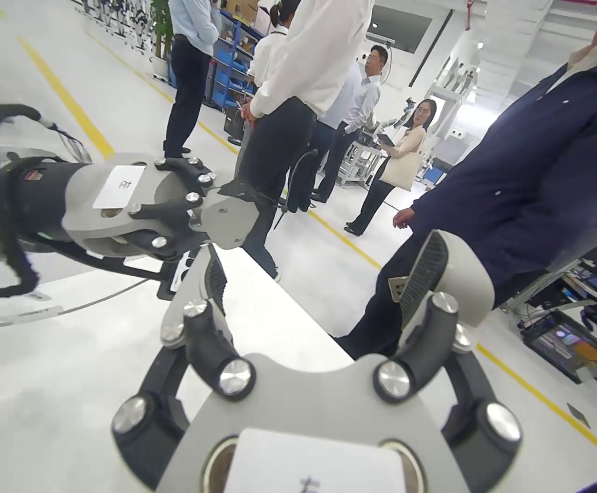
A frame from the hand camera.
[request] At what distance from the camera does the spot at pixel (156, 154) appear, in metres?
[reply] approximately 2.036 metres
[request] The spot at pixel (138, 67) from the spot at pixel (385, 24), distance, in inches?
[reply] approximately 206.4 inches
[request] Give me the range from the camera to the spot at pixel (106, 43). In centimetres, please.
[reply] approximately 418.1 centimetres
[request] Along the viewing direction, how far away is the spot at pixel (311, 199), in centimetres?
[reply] approximately 290.2 centimetres
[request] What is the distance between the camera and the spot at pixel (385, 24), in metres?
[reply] approximately 4.662 metres
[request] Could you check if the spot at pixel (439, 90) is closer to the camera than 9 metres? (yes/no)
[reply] yes
